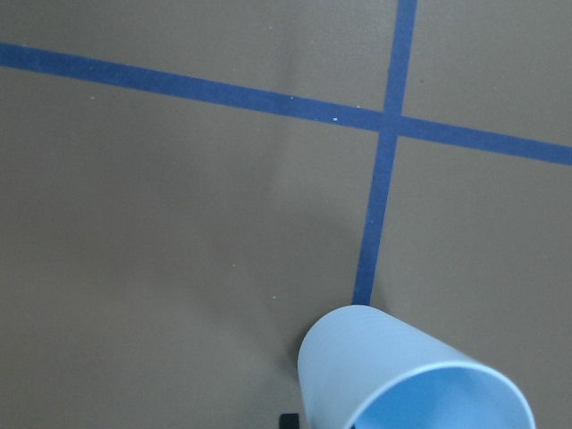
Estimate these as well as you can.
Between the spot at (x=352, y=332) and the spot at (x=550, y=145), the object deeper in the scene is the spot at (x=550, y=145).
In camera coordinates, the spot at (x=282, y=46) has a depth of 197 millimeters.
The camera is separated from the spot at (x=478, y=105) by 215 millimeters.
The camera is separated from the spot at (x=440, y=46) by 209 millimeters.
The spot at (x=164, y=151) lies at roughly 193 millimeters from the camera.
